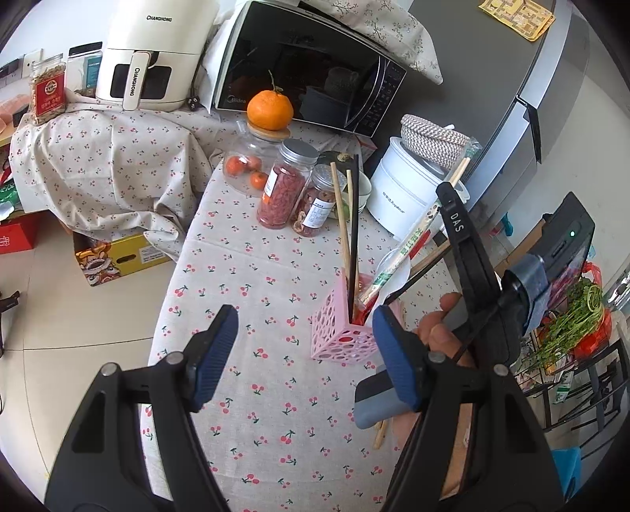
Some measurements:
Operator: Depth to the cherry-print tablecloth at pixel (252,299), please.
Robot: About 30.8 cm.
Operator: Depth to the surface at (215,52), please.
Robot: About 35.2 cm.
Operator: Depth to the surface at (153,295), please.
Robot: About 54.4 cm.
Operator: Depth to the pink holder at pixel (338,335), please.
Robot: About 23.3 cm.
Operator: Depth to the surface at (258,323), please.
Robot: About 29.0 cm.
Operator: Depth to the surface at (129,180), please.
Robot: About 41.2 cm.
